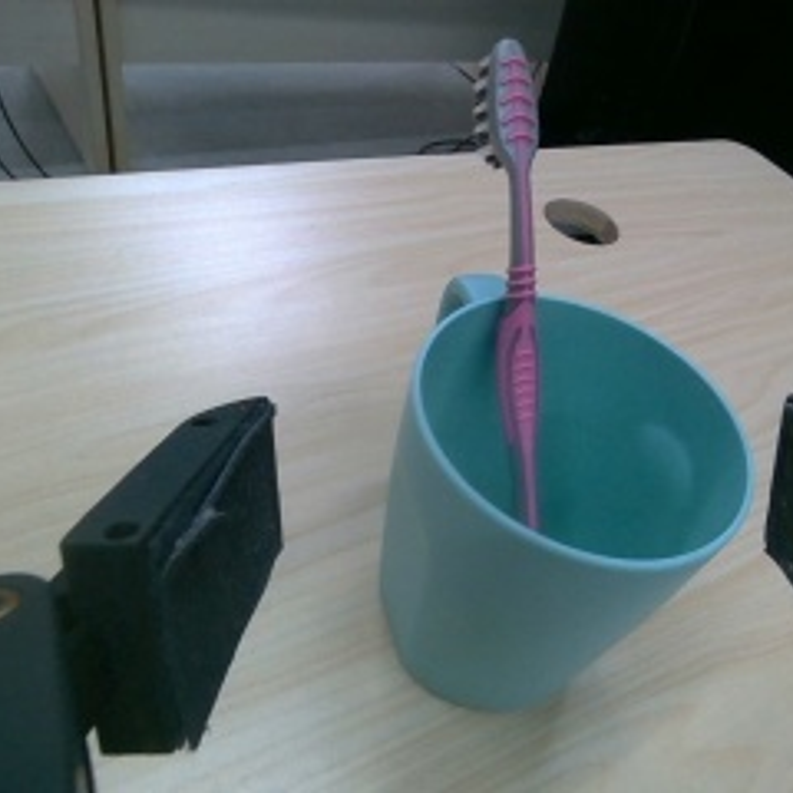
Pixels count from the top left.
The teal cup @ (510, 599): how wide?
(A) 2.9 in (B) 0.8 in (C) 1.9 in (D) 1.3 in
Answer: (A)
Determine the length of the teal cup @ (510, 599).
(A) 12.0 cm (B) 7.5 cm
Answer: (A)
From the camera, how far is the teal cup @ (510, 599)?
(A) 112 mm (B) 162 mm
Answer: (B)
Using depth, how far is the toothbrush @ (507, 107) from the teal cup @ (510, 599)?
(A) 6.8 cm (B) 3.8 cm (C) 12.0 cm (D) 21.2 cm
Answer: (C)
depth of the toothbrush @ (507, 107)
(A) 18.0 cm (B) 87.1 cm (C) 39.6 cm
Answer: (A)
